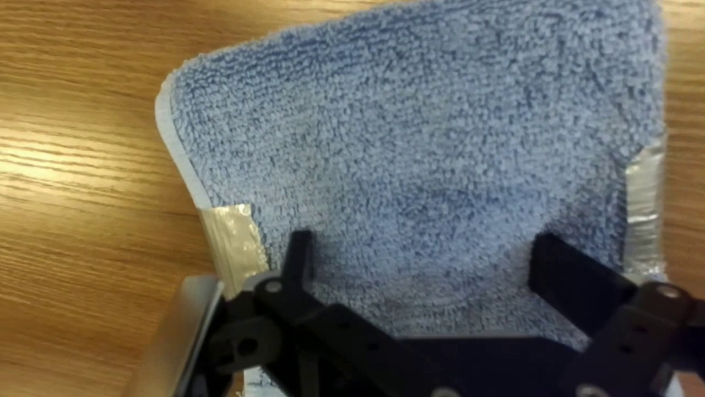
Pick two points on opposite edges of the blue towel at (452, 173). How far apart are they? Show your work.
Physical size ≈ 16.4 cm
Opposite edges: (182, 173), (624, 173)
Apparent size = 624 - 182 = 442 px
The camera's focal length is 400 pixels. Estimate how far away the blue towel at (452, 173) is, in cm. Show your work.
Depth = focal length * physical size / apparent size = 400 * 16.4 / 442 = 14.8 cm
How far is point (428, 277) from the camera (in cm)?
16.1
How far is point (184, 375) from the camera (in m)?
0.08
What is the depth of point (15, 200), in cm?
21.3
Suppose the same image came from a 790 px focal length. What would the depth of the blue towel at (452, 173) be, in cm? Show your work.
Depth = focal length * physical size / apparent size = 790 * 16.4 / 442 = 29.3 cm
